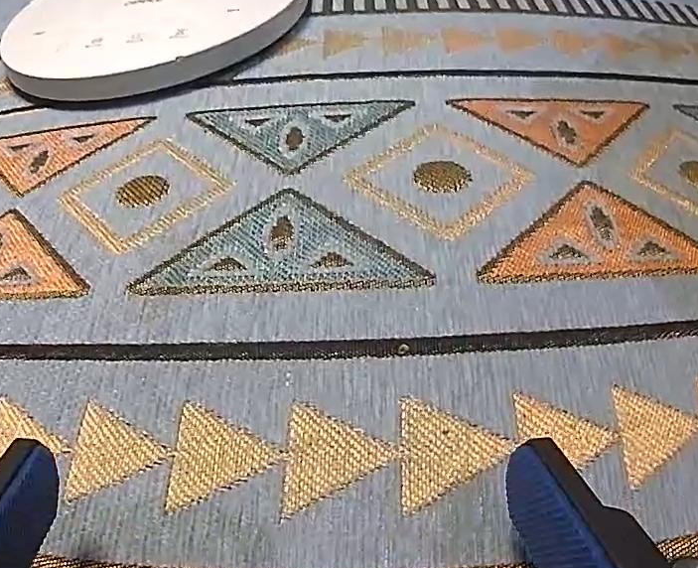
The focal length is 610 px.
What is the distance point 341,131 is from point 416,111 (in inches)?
1.22

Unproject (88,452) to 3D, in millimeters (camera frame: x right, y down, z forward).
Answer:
(-63, 42, 137)

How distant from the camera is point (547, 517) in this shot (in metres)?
0.097

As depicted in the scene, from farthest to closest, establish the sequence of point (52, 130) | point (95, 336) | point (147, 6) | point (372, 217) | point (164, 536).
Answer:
point (147, 6) > point (52, 130) > point (372, 217) > point (95, 336) > point (164, 536)

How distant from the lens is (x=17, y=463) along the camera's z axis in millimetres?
92

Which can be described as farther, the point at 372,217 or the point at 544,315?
the point at 372,217

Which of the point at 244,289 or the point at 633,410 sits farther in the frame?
the point at 244,289

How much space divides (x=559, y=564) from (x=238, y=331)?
10.2 centimetres

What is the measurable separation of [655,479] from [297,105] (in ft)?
0.581

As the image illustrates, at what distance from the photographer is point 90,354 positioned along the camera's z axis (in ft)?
0.512

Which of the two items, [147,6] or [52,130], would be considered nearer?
[52,130]

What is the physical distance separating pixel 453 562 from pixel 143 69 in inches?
8.08

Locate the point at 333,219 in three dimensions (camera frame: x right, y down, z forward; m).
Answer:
(-0.005, -0.019, 0.186)

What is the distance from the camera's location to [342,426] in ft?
0.466

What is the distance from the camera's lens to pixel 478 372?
0.150m

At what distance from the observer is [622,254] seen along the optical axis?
174mm

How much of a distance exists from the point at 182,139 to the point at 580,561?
19.0 cm

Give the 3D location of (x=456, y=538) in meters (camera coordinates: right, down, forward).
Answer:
(0.024, 0.055, 0.124)

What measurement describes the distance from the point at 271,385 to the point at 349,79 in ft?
0.459

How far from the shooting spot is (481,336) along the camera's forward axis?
15.8 cm

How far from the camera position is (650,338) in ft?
0.507

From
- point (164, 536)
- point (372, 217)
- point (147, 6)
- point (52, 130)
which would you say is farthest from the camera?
point (147, 6)

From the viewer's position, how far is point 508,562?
119 millimetres
